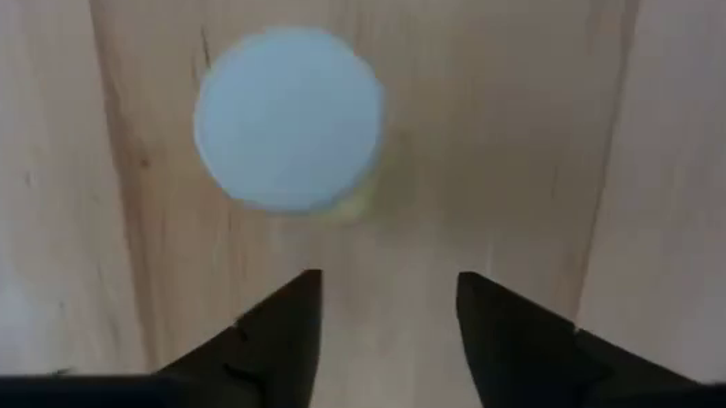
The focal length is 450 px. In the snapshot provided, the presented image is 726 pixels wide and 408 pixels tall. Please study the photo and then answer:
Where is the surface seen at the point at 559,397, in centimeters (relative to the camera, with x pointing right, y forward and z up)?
(2.8, 6.3, -2.8)

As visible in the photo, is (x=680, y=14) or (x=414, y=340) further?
(x=414, y=340)

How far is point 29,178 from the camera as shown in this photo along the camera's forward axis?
0.447 ft

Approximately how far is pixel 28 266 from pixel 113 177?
0.05 meters

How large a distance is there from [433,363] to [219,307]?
74 millimetres

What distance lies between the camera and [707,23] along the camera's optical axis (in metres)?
0.12

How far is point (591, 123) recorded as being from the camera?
0.12m

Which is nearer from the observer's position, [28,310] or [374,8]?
[374,8]

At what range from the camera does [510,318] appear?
0.257 ft

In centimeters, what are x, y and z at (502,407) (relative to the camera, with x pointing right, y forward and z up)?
(2.6, 8.1, -3.8)

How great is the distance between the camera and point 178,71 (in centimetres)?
12.6

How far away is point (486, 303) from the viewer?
8.7 centimetres

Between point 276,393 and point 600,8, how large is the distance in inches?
4.78

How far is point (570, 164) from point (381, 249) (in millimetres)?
60

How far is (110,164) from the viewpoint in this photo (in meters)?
0.13

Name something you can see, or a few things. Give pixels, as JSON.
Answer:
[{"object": "medicine bottle", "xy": [288, 119]}]

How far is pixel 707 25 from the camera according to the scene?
11.8 centimetres
